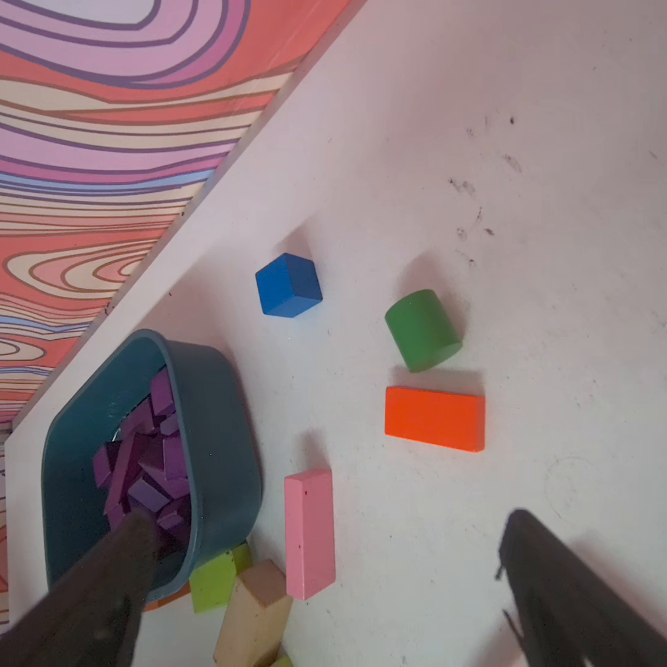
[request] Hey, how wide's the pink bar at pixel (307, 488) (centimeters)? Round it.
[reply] About 3 cm.
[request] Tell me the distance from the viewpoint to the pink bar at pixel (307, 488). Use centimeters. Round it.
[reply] Close to 24 cm.
